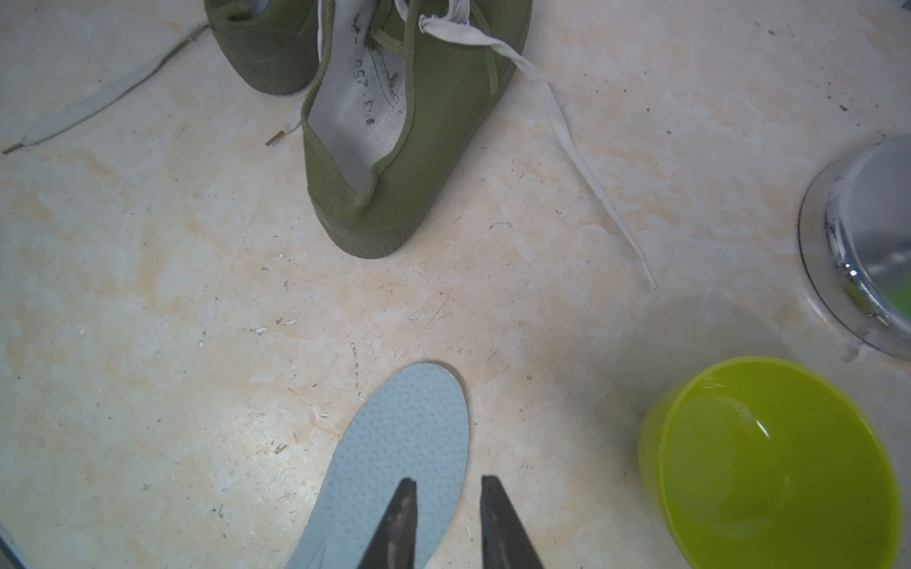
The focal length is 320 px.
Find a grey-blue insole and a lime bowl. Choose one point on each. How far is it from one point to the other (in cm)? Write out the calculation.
Grey-blue insole: pixel (406, 433), depth ~ 20.5 cm
Lime bowl: pixel (766, 469), depth ~ 19.0 cm
Offset across the image ~ 21.8 cm
Depth offset = 20.5 - 19.0 = 1.5 cm
Total distance = sqrt(offset across the image**2 + depth offset**2) = sqrt(21.8**2 + 1.5**2) = 21.9 cm
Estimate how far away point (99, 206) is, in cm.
24.4
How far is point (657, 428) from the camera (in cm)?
16.5
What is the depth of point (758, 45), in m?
0.253
